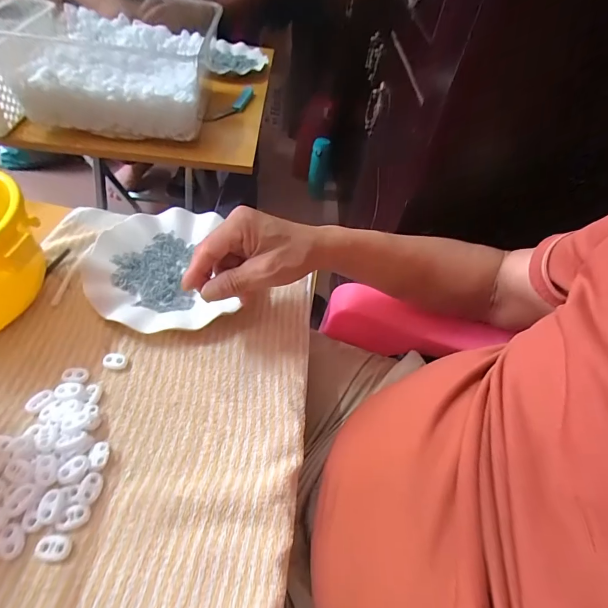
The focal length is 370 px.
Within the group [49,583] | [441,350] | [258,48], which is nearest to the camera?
[49,583]

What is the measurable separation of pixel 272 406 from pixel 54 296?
265mm

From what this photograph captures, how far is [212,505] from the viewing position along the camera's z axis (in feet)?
0.92

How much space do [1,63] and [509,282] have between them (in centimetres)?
72.1

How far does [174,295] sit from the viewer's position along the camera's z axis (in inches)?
15.87

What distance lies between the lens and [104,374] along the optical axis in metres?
0.35

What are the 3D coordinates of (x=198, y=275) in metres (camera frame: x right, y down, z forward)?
(-0.094, -0.025, 0.326)

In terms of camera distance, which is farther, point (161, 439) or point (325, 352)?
point (325, 352)

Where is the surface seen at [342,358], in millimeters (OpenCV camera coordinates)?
(45, 63, 429)

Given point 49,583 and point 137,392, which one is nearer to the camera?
point 49,583

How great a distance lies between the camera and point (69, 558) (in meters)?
0.26

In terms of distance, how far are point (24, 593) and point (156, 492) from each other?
0.307 ft

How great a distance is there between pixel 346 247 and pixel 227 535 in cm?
26.0

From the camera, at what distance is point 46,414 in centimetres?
30.8

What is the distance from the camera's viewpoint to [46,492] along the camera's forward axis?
270 millimetres

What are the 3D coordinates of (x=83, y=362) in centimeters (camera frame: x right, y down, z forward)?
(-21.0, 5.6, 35.0)

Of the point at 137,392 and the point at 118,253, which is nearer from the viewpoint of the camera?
the point at 137,392

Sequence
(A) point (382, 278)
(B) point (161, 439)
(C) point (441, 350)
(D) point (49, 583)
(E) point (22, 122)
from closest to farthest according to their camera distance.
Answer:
(D) point (49, 583)
(B) point (161, 439)
(A) point (382, 278)
(C) point (441, 350)
(E) point (22, 122)

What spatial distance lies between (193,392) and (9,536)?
0.513ft

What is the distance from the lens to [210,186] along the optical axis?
113.2 cm

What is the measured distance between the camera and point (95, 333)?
0.37 metres

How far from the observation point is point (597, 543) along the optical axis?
0.16m
